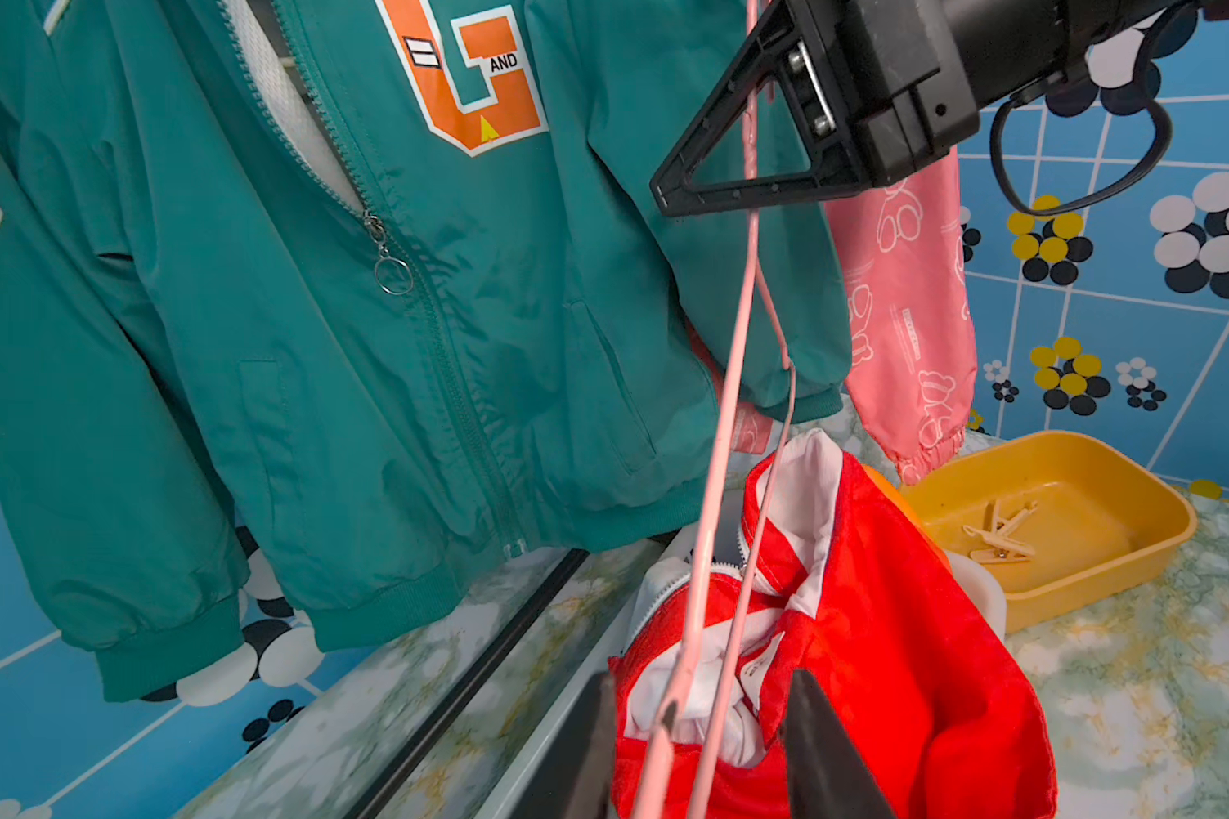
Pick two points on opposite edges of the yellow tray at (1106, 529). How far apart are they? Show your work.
True size: about 18.3 cm
Edges: (1022, 438), (1088, 604)
Apparent size = sqrt((1088 - 1022)^2 + (604 - 438)^2) = 179 px
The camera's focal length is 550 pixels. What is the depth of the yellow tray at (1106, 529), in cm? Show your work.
Distance = focal length * true size / apparent size = 550 * 18.3 / 179 = 56.2 cm
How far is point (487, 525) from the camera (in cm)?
40.5
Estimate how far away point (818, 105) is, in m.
0.191
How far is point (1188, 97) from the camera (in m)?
0.513
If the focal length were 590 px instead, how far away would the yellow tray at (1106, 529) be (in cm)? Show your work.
Distance = focal length * true size / apparent size = 590 * 18.3 / 179 = 60.3 cm
